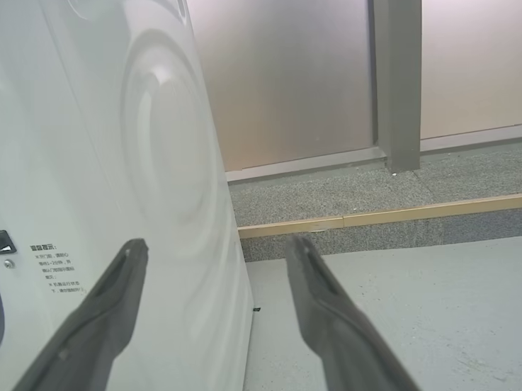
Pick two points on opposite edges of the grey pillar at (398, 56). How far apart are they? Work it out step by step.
Actual size ≈ 13.8 cm
Endpoints: (371, 58), (421, 56)
Apparent size = √((421 - 371)² + (58 - 56)²) = 50 px
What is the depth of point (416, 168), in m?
1.06
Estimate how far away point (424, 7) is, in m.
0.95
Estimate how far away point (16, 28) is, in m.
0.22
